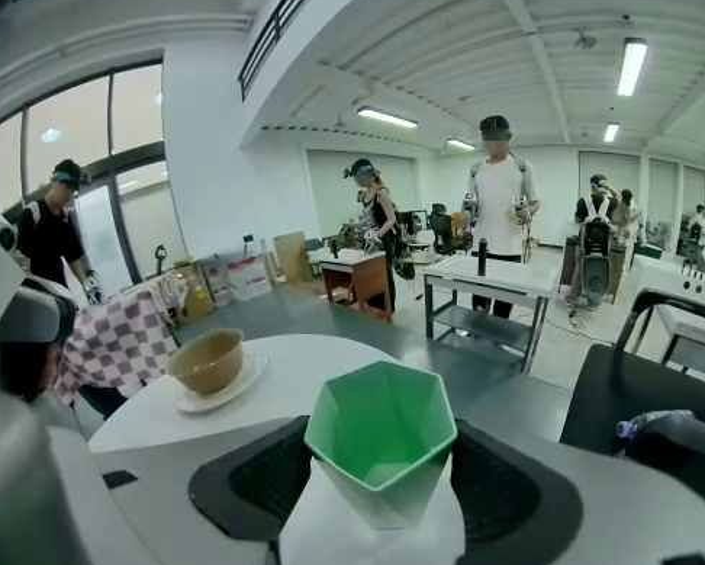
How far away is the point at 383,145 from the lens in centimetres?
484.0

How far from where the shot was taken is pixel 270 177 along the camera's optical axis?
3675 mm

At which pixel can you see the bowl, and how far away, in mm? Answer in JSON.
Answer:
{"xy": [205, 359], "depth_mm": 306}

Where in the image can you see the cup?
[382,440]

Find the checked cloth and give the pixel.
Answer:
(121,336)

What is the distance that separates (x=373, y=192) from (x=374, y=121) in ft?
9.169

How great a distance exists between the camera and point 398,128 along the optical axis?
416.3 cm

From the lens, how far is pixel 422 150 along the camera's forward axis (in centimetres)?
559.2

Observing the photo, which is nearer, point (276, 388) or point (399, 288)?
point (276, 388)

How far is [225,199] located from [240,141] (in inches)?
37.79

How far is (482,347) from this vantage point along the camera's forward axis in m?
1.359

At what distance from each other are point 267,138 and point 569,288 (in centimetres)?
526.3

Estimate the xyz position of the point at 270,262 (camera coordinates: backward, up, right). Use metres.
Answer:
(-3.711, 0.361, -1.397)

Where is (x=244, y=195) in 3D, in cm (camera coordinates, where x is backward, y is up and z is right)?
(-348.5, 146.9, -180.8)

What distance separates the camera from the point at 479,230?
54.10 inches

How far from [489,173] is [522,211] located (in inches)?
15.87

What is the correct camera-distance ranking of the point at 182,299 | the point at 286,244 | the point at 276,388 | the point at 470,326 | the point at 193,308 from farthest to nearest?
the point at 286,244, the point at 193,308, the point at 182,299, the point at 470,326, the point at 276,388

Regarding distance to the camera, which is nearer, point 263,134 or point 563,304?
point 563,304

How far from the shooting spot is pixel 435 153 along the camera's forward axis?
18.480ft

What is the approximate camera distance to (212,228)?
3.285 metres
